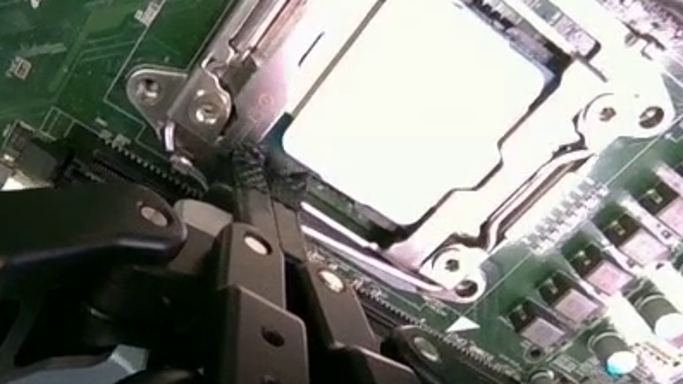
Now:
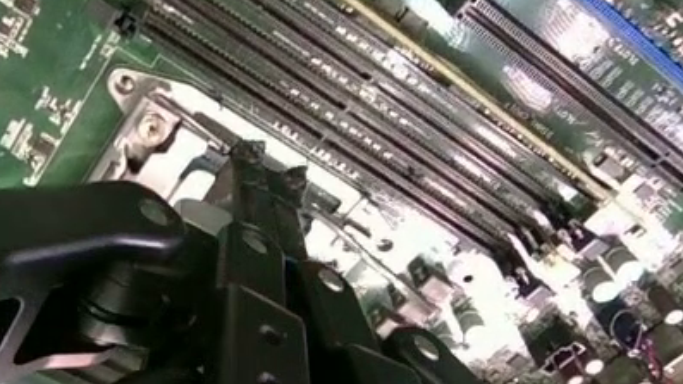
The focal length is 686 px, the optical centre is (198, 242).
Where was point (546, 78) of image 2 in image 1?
out of view
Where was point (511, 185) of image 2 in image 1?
out of view
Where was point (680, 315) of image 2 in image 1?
out of view
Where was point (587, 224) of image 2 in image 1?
out of view
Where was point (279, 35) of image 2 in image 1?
out of view
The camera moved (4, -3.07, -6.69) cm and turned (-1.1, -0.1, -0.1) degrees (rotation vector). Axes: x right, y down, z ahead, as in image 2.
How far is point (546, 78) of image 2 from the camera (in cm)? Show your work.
Match in image 1: out of view, so can't triangulate
Depth ≈ 17.3 cm
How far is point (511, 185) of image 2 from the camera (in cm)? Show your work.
Match in image 1: out of view, so can't triangulate
Depth ≈ 19.6 cm
